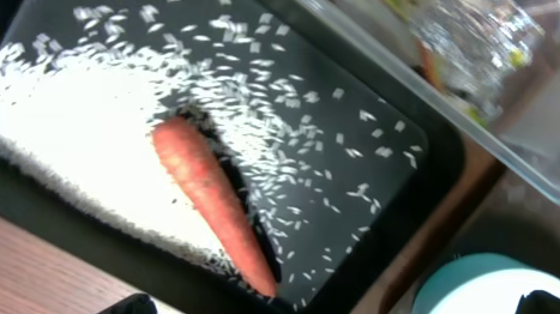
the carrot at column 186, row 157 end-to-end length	4.8 in
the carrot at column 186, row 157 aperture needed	0.9 in
